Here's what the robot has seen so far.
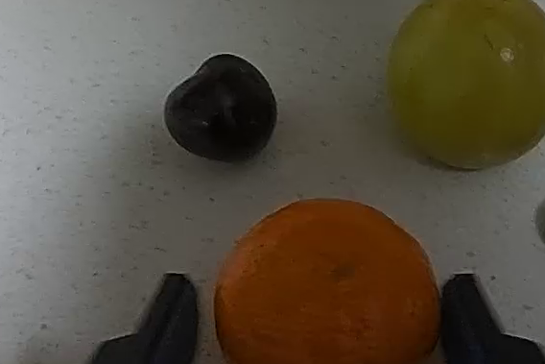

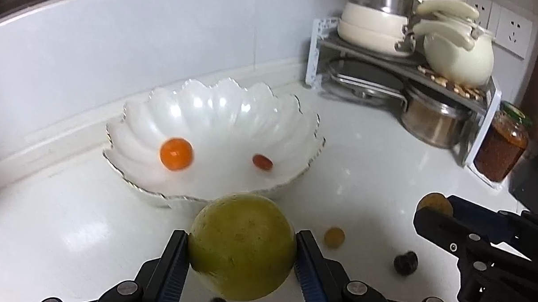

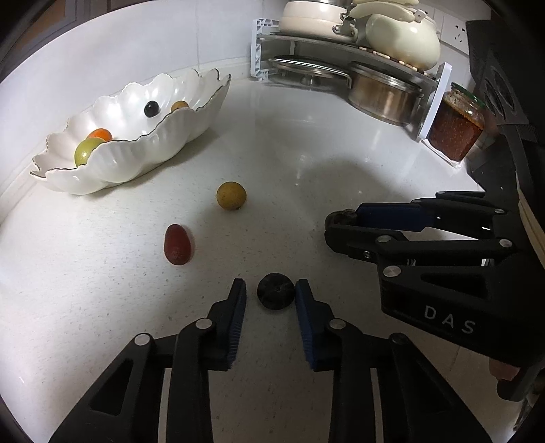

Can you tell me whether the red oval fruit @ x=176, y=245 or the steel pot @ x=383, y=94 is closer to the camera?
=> the red oval fruit
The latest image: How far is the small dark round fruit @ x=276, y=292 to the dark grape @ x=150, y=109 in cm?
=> 33.5 cm
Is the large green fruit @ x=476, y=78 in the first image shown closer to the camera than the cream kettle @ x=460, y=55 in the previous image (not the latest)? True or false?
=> true
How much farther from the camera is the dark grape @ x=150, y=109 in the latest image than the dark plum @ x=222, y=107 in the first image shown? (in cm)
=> 11.0 cm
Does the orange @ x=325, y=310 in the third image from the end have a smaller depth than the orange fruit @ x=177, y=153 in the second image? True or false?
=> true
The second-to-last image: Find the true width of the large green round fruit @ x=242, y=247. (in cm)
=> 4.0 cm
